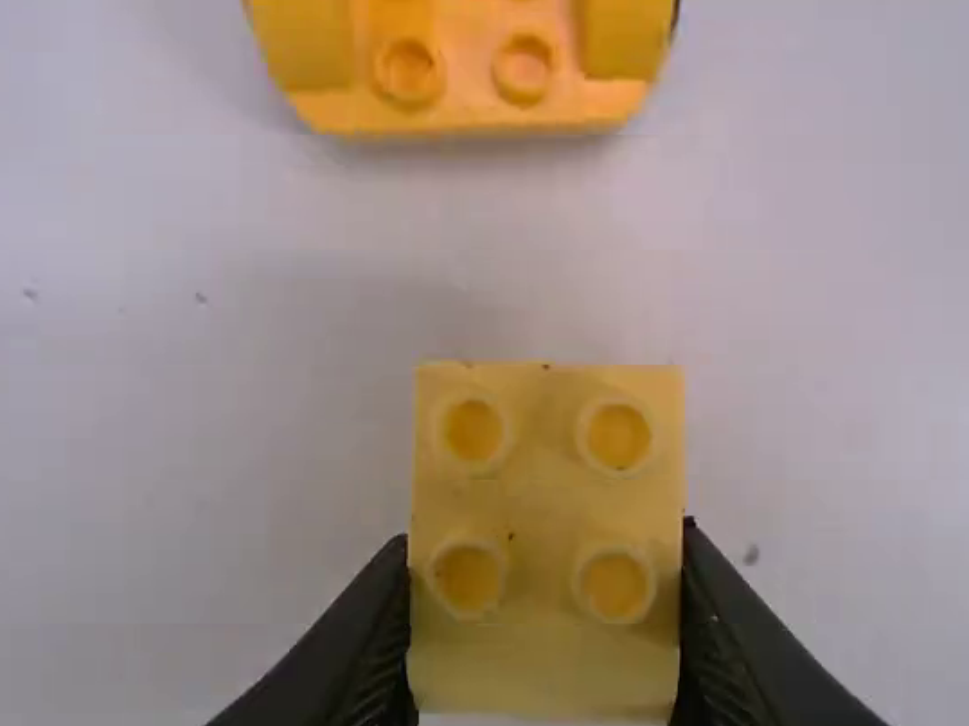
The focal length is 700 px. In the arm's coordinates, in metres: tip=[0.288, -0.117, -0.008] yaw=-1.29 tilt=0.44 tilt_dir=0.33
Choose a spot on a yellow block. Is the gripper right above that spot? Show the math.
Yellow block: pixel (545, 543)
Going straight down, the gripper lands at: (545, 568)
Offset right in the picture ≈ 0.000 m
Offset up in the picture ≈ 0.007 m
Picture right, in the arm's axes = (cos(yaw), sin(yaw)) = (cos(-1.29), sin(-1.29)) = (0.277, -0.961)
Picture up, in the arm's axes = (-sin(yaw), cos(yaw)) = (0.961, 0.277)
Move = offset right · picture right + offset up · picture up = 0.000 · (0.277, -0.961) + 0.007 · (0.961, 0.277) = (0.007, 0.002) m
New position = tip + move = (0.288, -0.117) + (0.007, 0.002) = (0.295, -0.115) m
Distance to move = √(0.007² + 0.002²) = 0.007 m
Lined up (within 0.02 m)? 0.007 < 0.02, so yes
